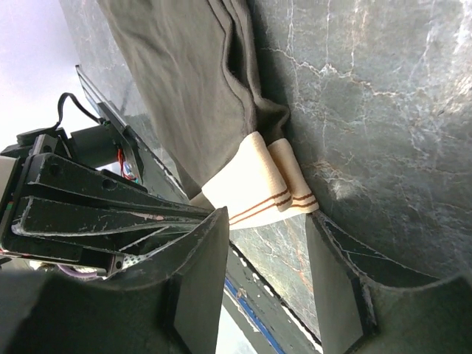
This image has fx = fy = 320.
**Question:** Camera distance of the cloth seen at (185, 40) in cm? Round it. Spell it out.
**Answer:** seventeen centimetres

**Question:** Would you say the cloth seen at (185, 40) is left or right of the gripper?
**Answer:** left

